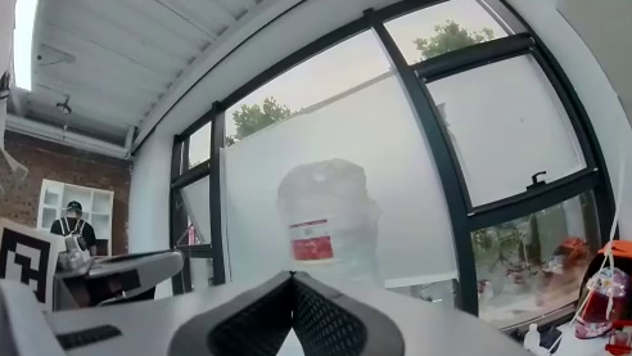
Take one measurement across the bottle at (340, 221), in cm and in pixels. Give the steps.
Real span ≈ 24.9 cm
Edge pixels: (285, 225), (376, 220)
Span in the image = √((376 - 285)² + (225 - 220)²) = 91 px
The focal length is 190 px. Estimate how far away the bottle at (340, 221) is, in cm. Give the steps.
Depth = focal length · real span / span in the image = 190 · 24.9 / 91 = 52.0 cm
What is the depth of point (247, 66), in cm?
160.2
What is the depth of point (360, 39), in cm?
126.8
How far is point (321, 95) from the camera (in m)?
1.349
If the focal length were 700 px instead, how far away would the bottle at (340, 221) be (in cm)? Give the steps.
Depth = focal length · real span / span in the image = 700 · 24.9 / 91 = 191.5 cm
